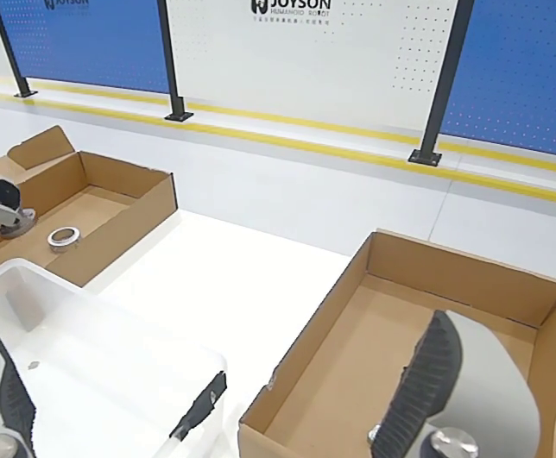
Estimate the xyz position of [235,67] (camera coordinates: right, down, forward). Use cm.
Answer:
(-23.8, -80.4, 224.0)

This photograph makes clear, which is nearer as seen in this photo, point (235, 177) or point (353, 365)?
point (353, 365)

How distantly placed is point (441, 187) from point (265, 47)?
1.066m

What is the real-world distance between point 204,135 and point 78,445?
205.5 cm

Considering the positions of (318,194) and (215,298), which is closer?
(215,298)

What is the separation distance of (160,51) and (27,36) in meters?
1.035

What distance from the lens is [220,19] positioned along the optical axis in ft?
6.978

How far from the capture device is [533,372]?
0.427m

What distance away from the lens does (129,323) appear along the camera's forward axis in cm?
37.9

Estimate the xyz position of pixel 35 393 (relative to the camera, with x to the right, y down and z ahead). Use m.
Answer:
(-0.256, 0.174, 0.387)

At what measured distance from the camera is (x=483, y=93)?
189.1cm

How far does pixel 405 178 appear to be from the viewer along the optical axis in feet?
6.419

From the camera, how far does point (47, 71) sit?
2.665 metres

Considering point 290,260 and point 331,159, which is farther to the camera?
point 331,159

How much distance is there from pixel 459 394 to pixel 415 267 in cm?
45.4

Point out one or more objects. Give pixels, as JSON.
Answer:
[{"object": "clear bin", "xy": [102, 357]}]

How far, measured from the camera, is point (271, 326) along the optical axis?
18.99 inches

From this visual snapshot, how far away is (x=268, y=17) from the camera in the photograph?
2.066 metres
